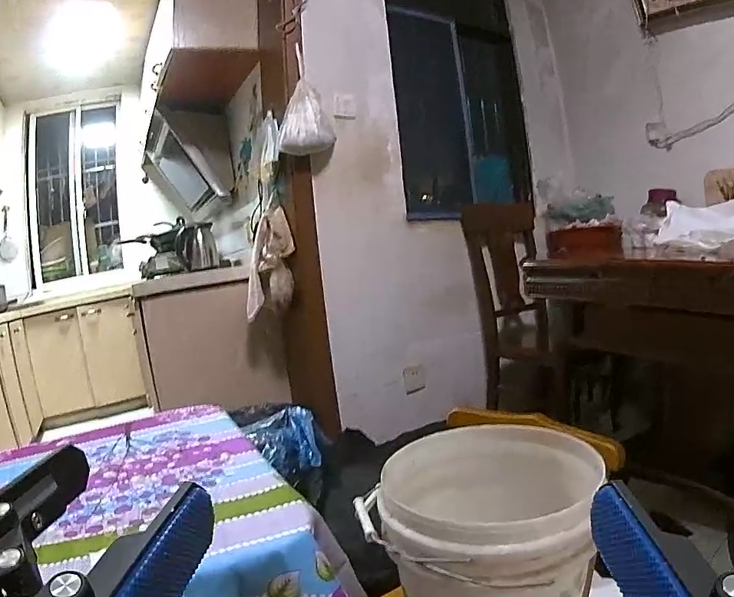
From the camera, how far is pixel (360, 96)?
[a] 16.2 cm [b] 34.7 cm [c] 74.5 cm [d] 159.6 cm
[d] 159.6 cm
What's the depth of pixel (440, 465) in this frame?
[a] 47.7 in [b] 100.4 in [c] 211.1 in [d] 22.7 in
[d] 22.7 in
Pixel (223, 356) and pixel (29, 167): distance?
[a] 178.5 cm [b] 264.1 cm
[b] 264.1 cm
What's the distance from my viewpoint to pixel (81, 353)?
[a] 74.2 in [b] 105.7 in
[b] 105.7 in
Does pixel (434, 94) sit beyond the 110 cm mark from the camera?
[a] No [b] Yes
[b] Yes
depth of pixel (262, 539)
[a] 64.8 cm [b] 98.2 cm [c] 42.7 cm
[c] 42.7 cm
